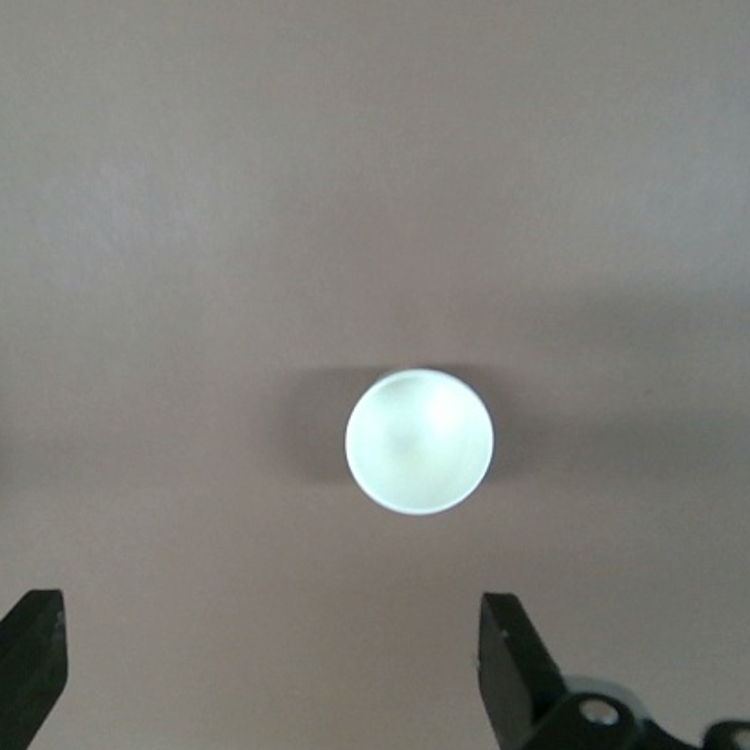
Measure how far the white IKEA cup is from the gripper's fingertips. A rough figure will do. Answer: About 21 centimeters straight-line.
